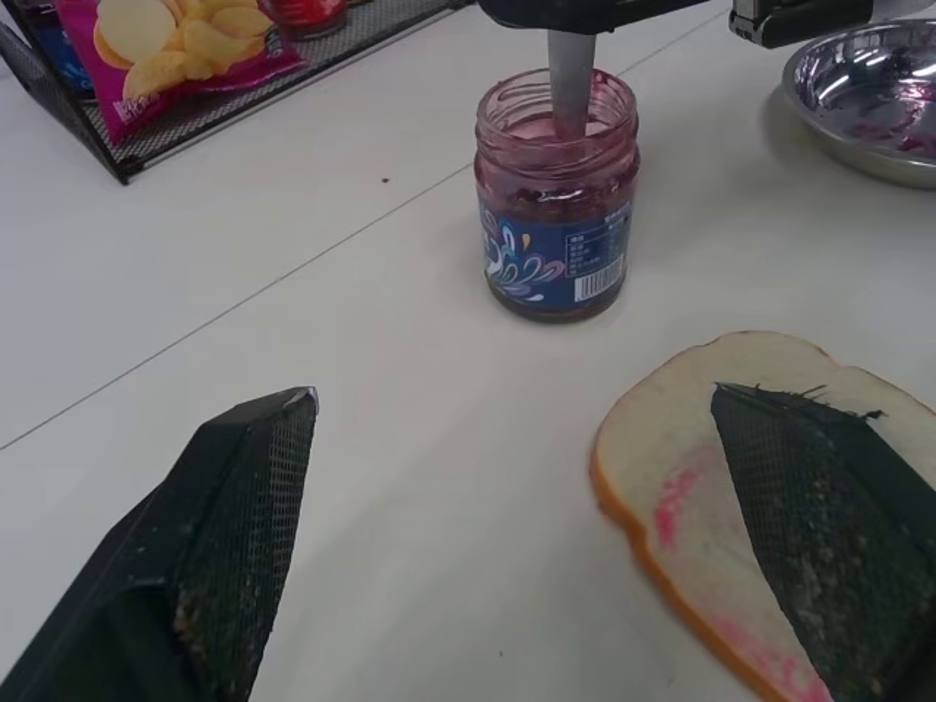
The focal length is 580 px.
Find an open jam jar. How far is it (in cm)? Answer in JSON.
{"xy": [557, 198], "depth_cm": 18.1}
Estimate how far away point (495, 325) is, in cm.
23.1
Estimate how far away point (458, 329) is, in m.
0.233
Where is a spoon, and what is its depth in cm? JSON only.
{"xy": [569, 76], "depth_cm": 18.2}
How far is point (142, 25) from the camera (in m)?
0.318
